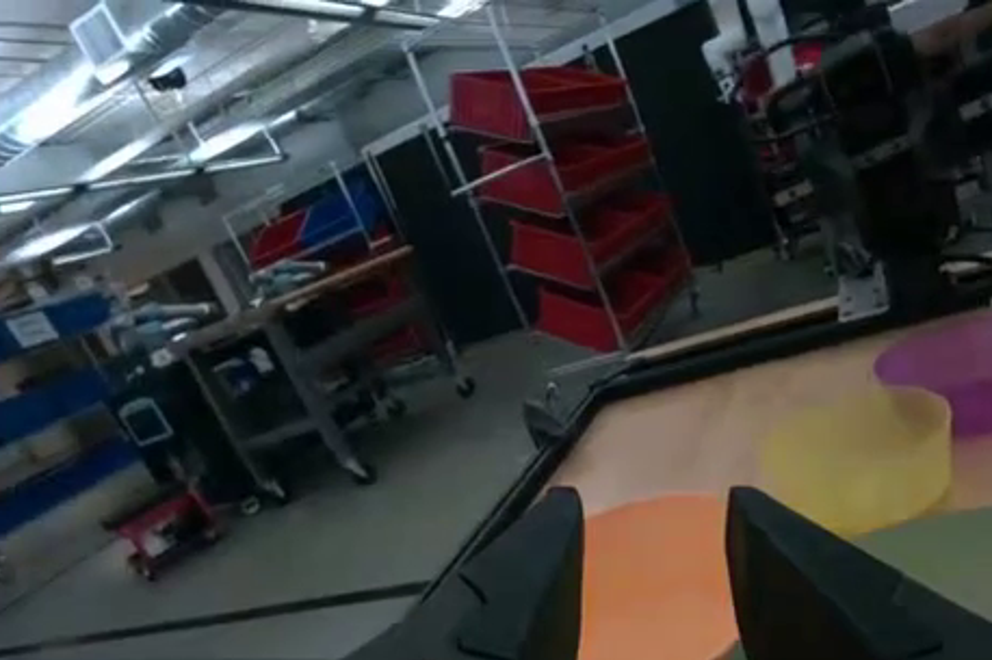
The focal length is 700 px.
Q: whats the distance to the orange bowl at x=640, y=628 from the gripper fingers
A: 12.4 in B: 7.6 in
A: A
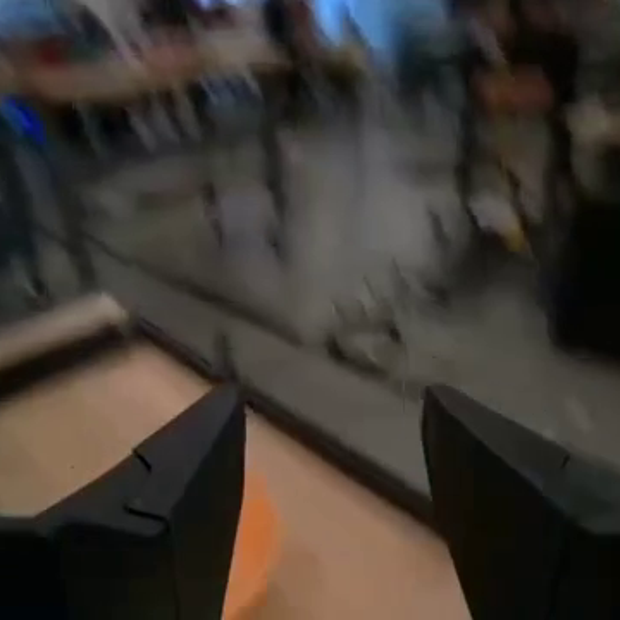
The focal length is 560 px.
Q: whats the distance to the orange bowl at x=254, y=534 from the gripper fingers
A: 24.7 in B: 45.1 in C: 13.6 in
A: C
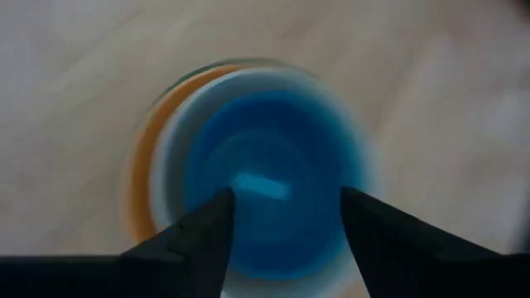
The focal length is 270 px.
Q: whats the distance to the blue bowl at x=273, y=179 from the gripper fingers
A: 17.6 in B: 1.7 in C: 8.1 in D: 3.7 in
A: D
